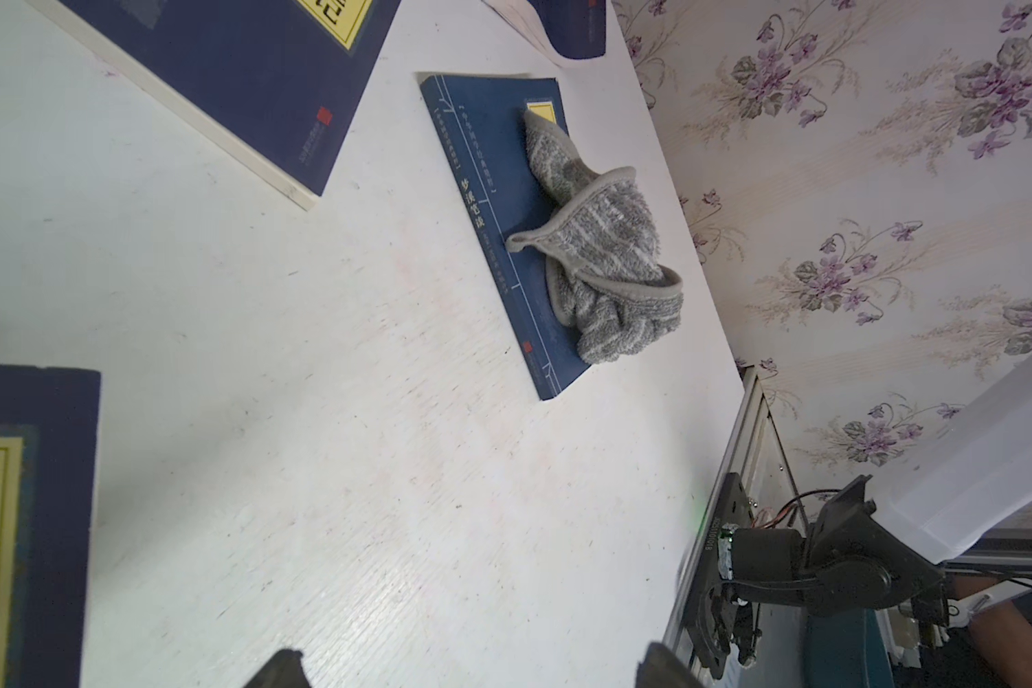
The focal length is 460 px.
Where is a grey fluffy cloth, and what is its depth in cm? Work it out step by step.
Position in the image: (618, 296)
Edge pixels: (529, 111), (631, 353)
Size in pixels = sqrt((631 - 529)^2 + (353 - 111)^2) = 263 px
True size ≈ 16.6 cm
Depth = focal length * true size / size in pixels = 460 * 16.6 / 263 = 29.0 cm
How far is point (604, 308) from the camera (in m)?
0.295
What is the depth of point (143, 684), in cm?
13.9
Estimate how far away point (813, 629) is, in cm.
59.8
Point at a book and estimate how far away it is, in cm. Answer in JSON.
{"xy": [260, 70], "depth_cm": 19.1}
